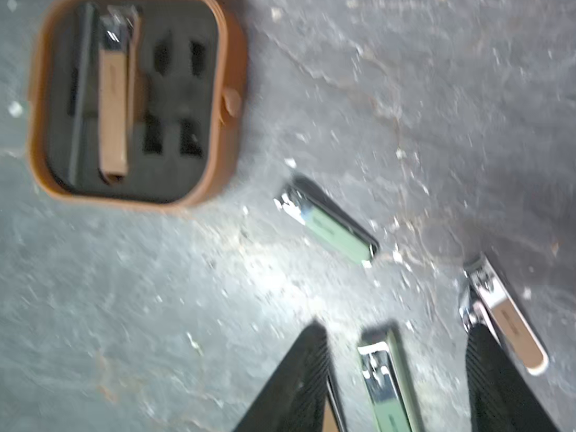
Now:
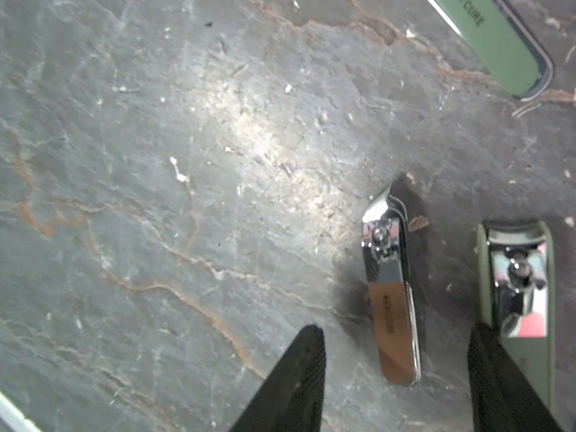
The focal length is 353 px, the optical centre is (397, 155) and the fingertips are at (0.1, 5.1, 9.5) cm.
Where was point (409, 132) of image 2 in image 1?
[316, 293]
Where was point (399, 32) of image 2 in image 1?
[300, 241]
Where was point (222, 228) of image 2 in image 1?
[220, 372]
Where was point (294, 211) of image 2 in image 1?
[260, 351]
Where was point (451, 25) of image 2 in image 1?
[322, 236]
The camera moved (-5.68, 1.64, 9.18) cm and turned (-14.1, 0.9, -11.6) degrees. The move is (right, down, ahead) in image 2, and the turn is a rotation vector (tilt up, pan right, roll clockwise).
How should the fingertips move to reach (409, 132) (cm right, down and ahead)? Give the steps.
Same point in image 1: (316, 293)
Lens distortion: small
With the camera's turn undone = (316, 293) rotated by (14.1, -0.9, 11.6) degrees = (299, 183)
Disparity in x = 299 - 409 = -110 px
Pixels from centre = 299 - 397 = -98 px
Depth = (focal length * move right - pixels from centre * move ahead) / disparity = (353 * (-5.68) - (-98) * 9.18) / (-110) = (-2005.04 - (-899.64)) / (-110) = -1105.4 / (-110) = 10.0 cm
Right of the camera = (x - centre x) * depth / focal length = (409 - 397) * 10.0 / 353 = 0.3 cm
Down from the camera = (y - centre y) * depth / focal length = (132 - 155) * 10.0 / 353 = -0.7 cm
Offset = (right, down, depth) - fingertips = (0.3, -0.7, 10.0) - (0.1, 5.1, 9.5) = (0.2, -5.8, 0.5) cm
Is that point where the fingertips would close? no
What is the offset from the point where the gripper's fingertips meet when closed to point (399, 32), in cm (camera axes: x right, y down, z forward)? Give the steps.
Same point in image 1: (300, 241)
Lens distortion: small
With the camera's turn undone = (300, 241) rotated by (14.1, -0.9, 11.6) degrees = (290, 132)
Disparity in x = 290 - 399 = -109 px
Pixels from centre = 290 - 397 = -107 px
Depth = (focal length * move right - pixels from centre * move ahead) / disparity = (353 * (-5.68) - (-107) * 9.18) / (-109) = (-2005.04 - (-982.26)) / (-109) = -1022.78 / (-109) = 9.4 cm
Right of the camera: about 0.1 cm
Down from the camera: about -3.1 cm
Offset = (right, down, depth) - fingertips = (0.1, -3.1, 9.4) - (0.1, 5.1, 9.5) = (0.0, -8.2, -0.1) cm
Is that point where the fingertips would close? no
